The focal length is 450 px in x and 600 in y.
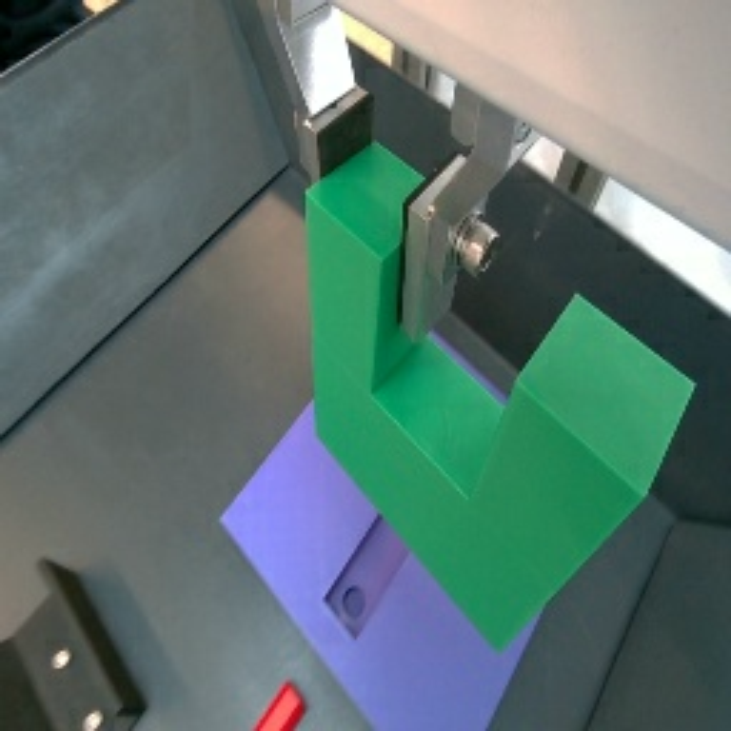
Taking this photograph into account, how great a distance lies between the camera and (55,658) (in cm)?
37.4

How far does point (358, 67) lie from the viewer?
469mm

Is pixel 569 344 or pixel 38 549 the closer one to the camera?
pixel 569 344

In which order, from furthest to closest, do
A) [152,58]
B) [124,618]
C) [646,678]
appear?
[152,58] → [124,618] → [646,678]

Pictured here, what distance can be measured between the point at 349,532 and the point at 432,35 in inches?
12.78

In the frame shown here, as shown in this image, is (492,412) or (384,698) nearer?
(492,412)

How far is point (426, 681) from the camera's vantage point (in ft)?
1.063

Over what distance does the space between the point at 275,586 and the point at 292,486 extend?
62 millimetres

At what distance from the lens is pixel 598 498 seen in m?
0.100

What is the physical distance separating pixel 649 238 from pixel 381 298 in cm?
40.4

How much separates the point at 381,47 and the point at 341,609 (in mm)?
569

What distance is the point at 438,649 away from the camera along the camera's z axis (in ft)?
1.089

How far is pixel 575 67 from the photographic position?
63 millimetres

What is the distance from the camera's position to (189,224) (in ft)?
1.767

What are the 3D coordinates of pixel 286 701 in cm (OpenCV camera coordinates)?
(-5.6, 20.0, 35.0)

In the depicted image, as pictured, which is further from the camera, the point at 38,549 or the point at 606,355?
the point at 38,549

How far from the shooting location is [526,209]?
1.311ft

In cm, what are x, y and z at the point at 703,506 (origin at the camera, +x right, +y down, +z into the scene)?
(30.7, 9.4, 39.1)

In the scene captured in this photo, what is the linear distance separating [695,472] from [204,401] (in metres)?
0.466

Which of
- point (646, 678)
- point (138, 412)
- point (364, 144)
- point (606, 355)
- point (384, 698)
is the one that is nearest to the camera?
point (606, 355)

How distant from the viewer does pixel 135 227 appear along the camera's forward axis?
509mm

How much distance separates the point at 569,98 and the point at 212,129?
0.559m

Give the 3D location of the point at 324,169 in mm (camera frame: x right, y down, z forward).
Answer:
(-10, -44, 135)
